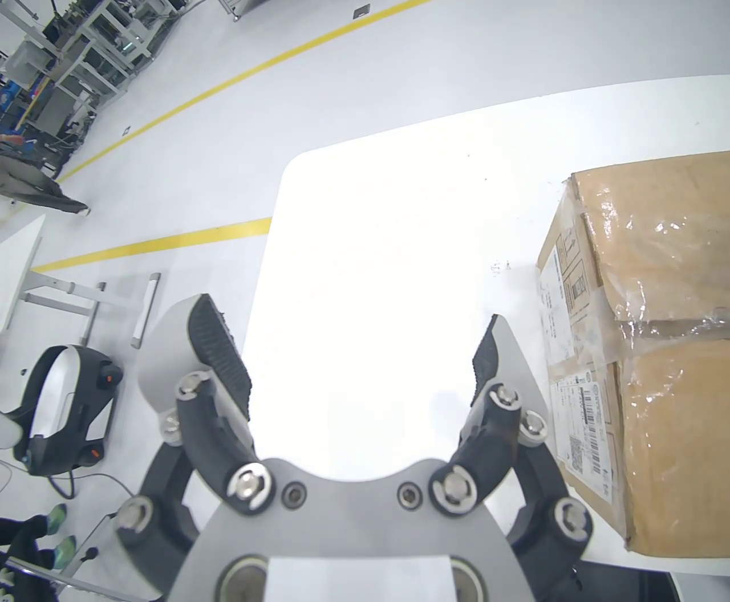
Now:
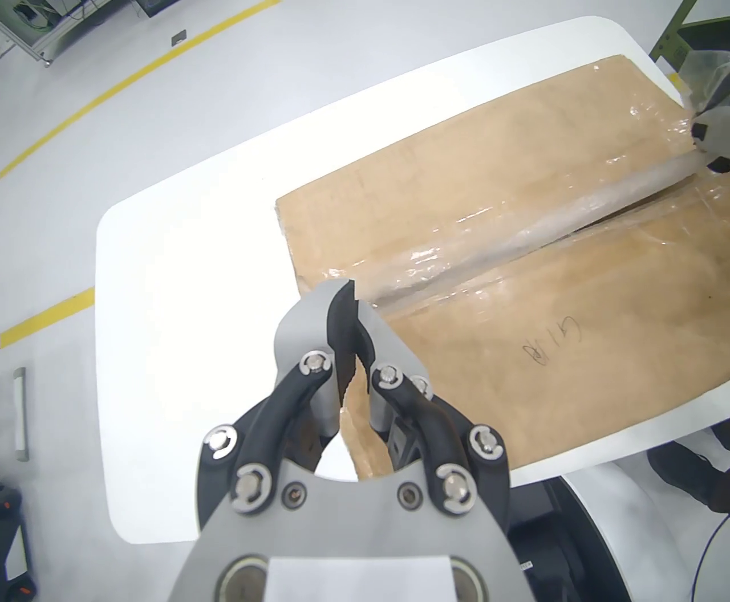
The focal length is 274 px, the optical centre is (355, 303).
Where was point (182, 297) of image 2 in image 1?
[354, 253]
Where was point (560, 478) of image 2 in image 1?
[667, 574]
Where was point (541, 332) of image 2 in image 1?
out of view
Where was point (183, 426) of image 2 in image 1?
[324, 374]
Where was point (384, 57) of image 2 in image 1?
[580, 58]
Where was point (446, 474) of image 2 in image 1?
on the gripper
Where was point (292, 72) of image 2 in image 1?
[472, 58]
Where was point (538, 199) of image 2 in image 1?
out of view
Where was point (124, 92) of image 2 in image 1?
[301, 55]
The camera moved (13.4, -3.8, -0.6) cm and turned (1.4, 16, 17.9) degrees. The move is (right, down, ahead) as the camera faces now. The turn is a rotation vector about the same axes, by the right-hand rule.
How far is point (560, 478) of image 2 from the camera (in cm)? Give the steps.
Same point in image 1: (667, 574)
Lens distortion: too large to triangulate
Estimated depth ≈ 51.9 cm
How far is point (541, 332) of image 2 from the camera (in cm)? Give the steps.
Same point in image 1: out of view, so can't triangulate
Estimated depth ≈ 16.6 cm
